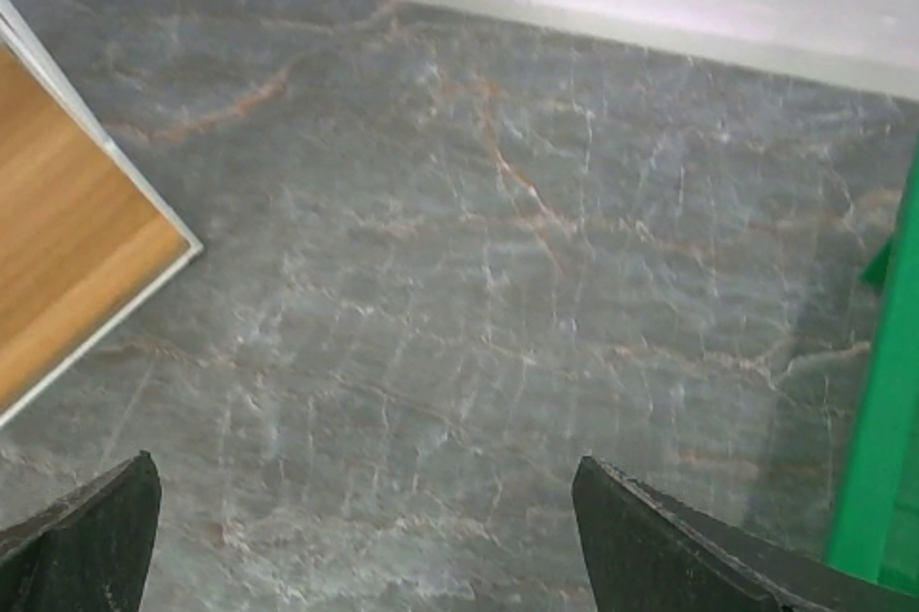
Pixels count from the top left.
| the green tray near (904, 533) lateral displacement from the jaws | 17.0 centimetres right |
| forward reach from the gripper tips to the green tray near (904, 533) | 3.1 centimetres |
